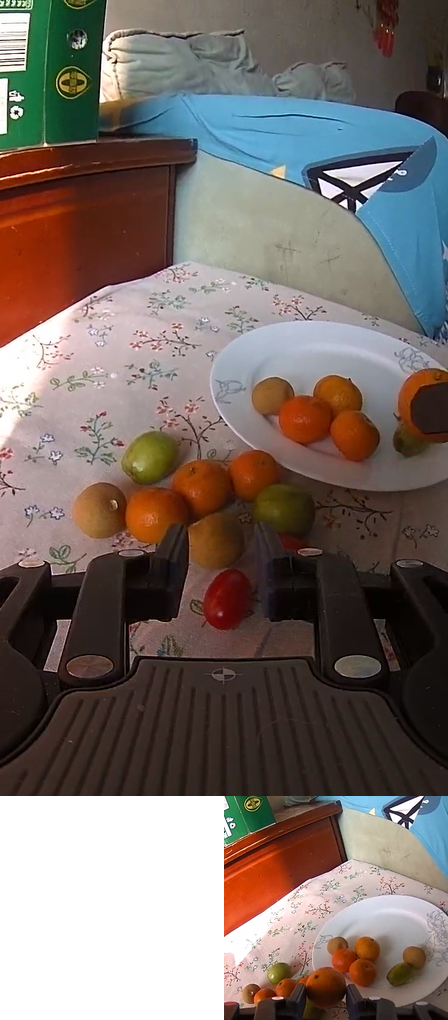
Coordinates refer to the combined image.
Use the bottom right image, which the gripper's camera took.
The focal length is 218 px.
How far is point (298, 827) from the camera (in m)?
0.416
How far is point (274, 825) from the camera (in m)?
0.388
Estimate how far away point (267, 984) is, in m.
0.313
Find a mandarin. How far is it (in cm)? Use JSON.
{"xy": [326, 986], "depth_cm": 13.5}
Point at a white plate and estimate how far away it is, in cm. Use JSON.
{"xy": [386, 916], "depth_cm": 33.4}
